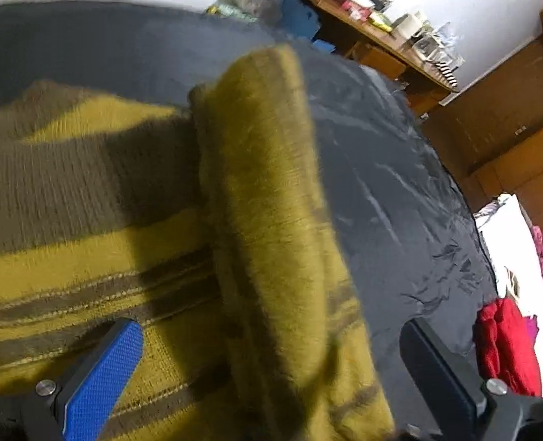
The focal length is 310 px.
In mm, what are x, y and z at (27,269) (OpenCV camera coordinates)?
(-99, 19, 97)

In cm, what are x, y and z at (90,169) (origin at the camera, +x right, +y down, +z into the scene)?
(-9.1, -2.6, 13.7)

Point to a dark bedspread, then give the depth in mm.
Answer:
(378, 169), 330 mm

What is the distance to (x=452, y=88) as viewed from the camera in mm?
1972

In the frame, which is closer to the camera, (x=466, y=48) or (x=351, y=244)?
(x=351, y=244)

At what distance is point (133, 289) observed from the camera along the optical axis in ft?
0.40

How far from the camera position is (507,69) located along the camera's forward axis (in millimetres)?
2655

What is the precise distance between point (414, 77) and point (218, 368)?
233.7 cm

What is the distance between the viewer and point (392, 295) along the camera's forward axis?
9.94 inches

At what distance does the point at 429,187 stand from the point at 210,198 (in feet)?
1.15

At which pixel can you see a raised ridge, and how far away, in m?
(272, 169), 0.131 m

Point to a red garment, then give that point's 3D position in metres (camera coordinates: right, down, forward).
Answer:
(504, 351), at (0.302, 0.166, 0.294)

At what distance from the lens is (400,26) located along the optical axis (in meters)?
1.75

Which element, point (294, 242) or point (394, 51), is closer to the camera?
point (294, 242)

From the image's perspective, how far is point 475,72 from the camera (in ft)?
9.11

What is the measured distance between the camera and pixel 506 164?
8.569 ft

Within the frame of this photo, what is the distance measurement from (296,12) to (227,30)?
1158 millimetres

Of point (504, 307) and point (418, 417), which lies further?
point (504, 307)

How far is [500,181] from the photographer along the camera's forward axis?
267.9cm

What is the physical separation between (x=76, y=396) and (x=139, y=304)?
0.06 m
